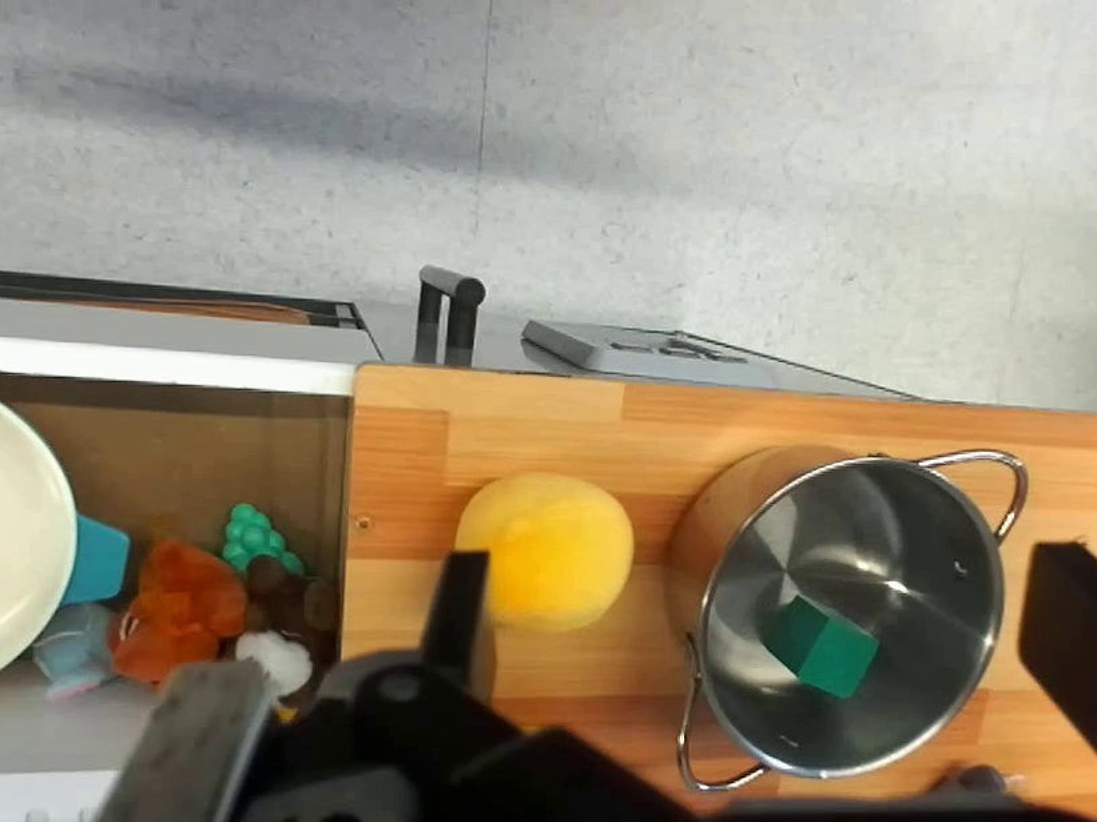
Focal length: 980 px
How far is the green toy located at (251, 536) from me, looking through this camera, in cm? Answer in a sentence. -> Relative to the camera, the green toy located at (251, 536) sits at a depth of 44.7 cm.
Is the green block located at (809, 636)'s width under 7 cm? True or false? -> true
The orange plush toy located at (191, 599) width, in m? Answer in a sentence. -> The orange plush toy located at (191, 599) is approximately 0.039 m in width.
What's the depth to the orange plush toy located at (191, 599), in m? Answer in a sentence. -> The distance between the lens and the orange plush toy located at (191, 599) is 0.414 m.
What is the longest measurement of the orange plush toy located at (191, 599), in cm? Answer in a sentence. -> The object referred to as the orange plush toy located at (191, 599) is roughly 5.8 cm long.
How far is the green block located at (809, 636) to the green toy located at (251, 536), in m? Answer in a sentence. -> The distance separating the green block located at (809, 636) and the green toy located at (251, 536) is roughly 0.252 m.
